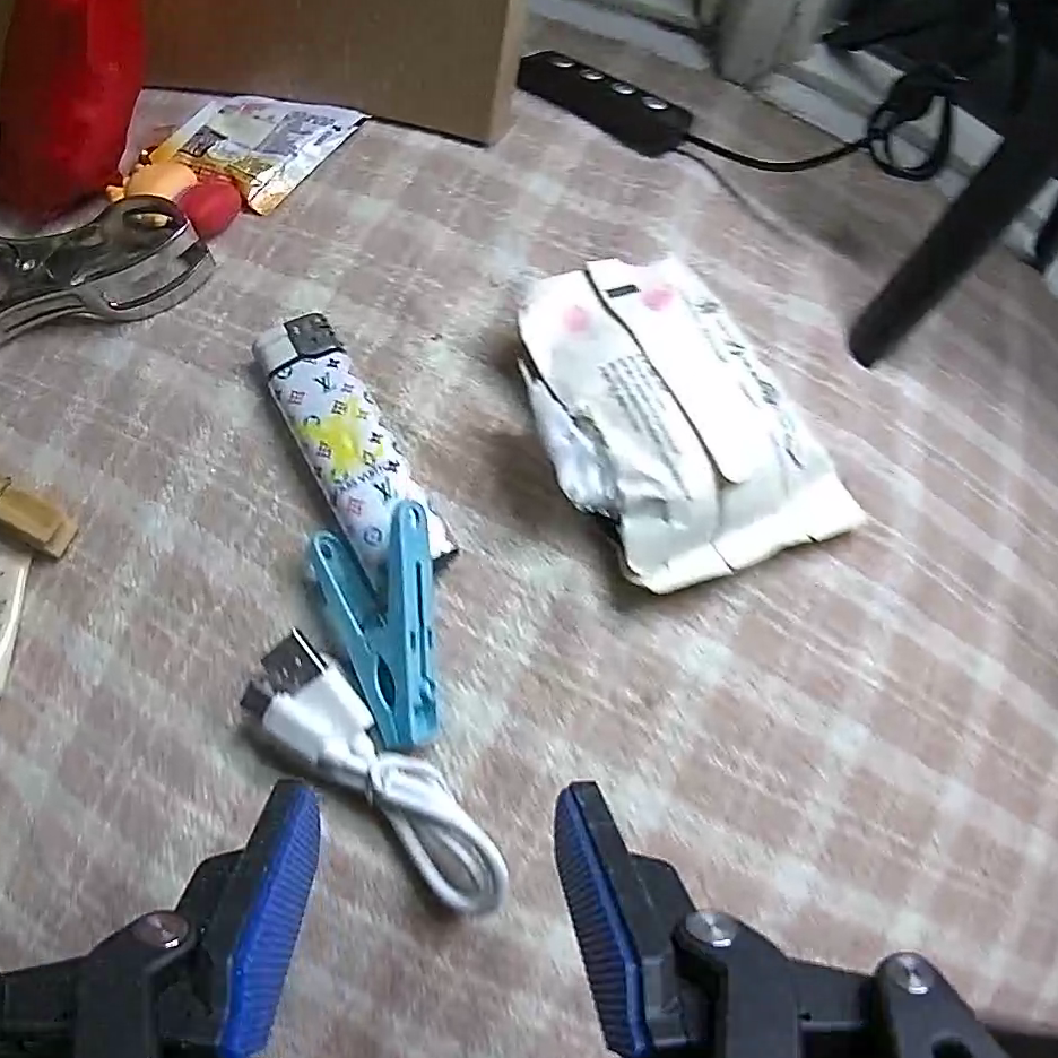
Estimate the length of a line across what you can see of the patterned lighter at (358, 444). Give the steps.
Real size ≈ 2.5 cm
Edge pixels: (309, 473), (389, 427)
Size in the image = √((389 − 309)² + (473 − 427)²) = 92 px
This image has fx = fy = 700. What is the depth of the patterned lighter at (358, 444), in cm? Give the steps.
Depth = focal length × real size ÷ size in the image = 700 × 2.5 ÷ 92 = 19.0 cm
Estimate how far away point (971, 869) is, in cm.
15.8
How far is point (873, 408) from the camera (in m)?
0.19
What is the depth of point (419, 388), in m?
0.19
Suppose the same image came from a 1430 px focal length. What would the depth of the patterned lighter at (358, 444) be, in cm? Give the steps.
Depth = focal length × real size ÷ size in the image = 1430 × 2.5 ÷ 92 = 38.9 cm
